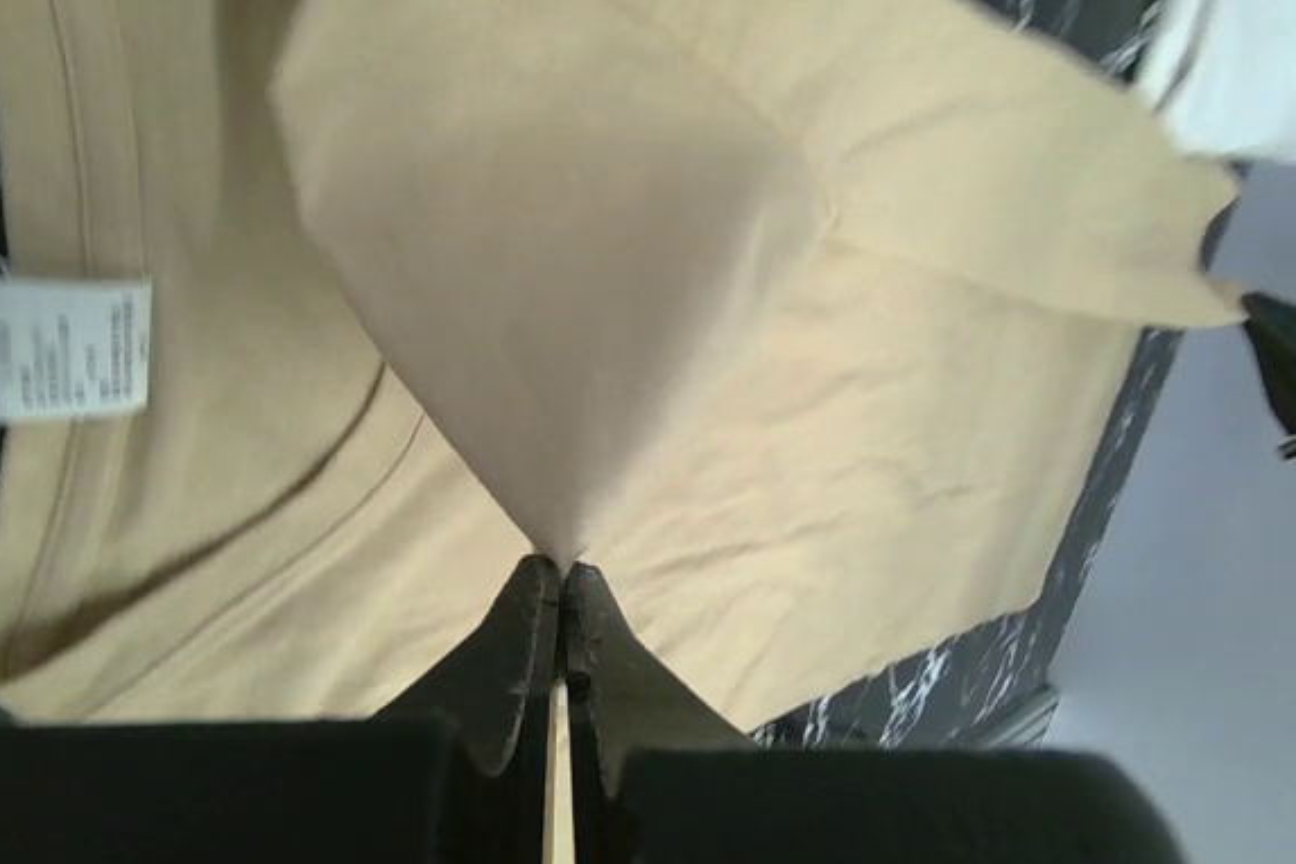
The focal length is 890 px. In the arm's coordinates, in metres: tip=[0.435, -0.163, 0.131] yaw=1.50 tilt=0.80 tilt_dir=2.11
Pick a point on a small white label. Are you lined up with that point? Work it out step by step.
Small white label: pixel (66, 344)
Spot straight below the gripper: (290, 389)
Gap right in the picture ≈ -0.049 m
Gap up in the picture ≈ 0.024 m
Picture right, in the arm's axes = (cos(yaw), sin(yaw)) = (cos(1.50), sin(1.50)) = (0.071, 0.997)
Picture up, in the arm's axes = (-sin(yaw), cos(yaw)) = (-0.997, 0.071)
Move = gap right × picture right + gap up × picture up = -0.049 × (0.071, 0.997) + 0.024 × (-0.997, 0.071) = (-0.027, -0.047) m
New position = tip + move = (0.435, -0.163) + (-0.027, -0.047) = (0.408, -0.210) m
Length of the move = √((-0.027)² + (-0.047)²) = 0.054 m
Lined up (within 0.02 m)? 0.054 ≥ 0.02, so no
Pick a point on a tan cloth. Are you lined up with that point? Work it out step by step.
Tan cloth: pixel (268, 543)
Spot straight below the gripper: (290, 389)
Gap right in the picture ≈ -0.012 m
Gap up in the picture ≈ -0.042 m
Picture right, in the arm's axes = (cos(yaw), sin(yaw)) = (cos(1.50), sin(1.50)) = (0.071, 0.997)
Picture up, in the arm's axes = (-sin(yaw), cos(yaw)) = (-0.997, 0.071)
Move = gap right × picture right + gap up × picture up = -0.012 × (0.071, 0.997) + (-0.042) × (-0.997, 0.071) = (0.041, -0.015) m
New position = tip + move = (0.435, -0.163) + (0.041, -0.015) = (0.476, -0.178) m
Length of the move = √(0.041² + (-0.015)²) = 0.044 m
Lined up (within 0.02 m)? 0.044 ≥ 0.02, so no
